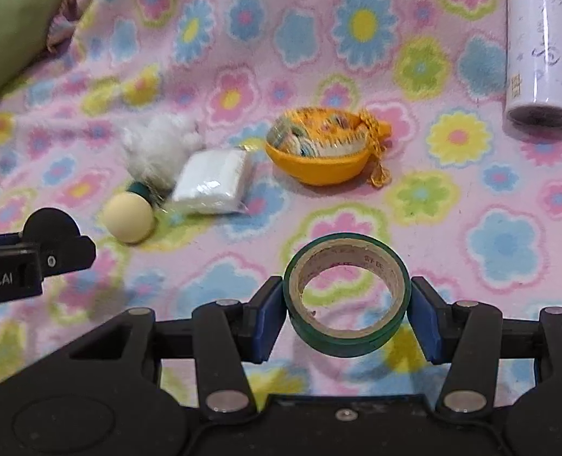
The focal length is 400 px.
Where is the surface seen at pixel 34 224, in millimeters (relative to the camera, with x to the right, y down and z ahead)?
(-143, 2, 203)

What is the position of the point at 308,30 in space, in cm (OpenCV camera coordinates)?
(2.2, -18.8, 35.6)

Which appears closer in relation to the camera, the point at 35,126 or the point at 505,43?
the point at 505,43

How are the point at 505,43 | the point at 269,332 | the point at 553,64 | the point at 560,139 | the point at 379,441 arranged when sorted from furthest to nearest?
the point at 505,43, the point at 560,139, the point at 553,64, the point at 269,332, the point at 379,441

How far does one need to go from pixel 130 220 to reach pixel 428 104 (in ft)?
0.866

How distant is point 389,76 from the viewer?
34.1 centimetres

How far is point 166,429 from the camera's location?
5.3 cm

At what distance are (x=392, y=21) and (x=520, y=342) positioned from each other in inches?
12.63

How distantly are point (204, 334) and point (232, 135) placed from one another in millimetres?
316

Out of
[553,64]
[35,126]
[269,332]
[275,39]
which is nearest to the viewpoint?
[269,332]

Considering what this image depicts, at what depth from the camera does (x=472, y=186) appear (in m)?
0.256

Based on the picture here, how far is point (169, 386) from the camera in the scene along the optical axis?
0.672ft

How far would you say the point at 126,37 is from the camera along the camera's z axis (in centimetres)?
44.7

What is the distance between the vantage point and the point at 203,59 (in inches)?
15.75

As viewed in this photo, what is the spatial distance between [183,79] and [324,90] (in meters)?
0.160

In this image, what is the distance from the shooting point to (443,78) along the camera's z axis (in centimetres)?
31.8

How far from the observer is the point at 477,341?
7.4 centimetres

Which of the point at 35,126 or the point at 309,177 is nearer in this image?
the point at 309,177

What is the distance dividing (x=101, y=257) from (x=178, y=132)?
5.30 inches

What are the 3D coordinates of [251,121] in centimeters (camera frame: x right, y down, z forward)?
(-3.1, -10.3, 38.7)

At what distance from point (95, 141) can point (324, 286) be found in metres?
0.335

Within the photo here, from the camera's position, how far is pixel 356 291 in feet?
0.740
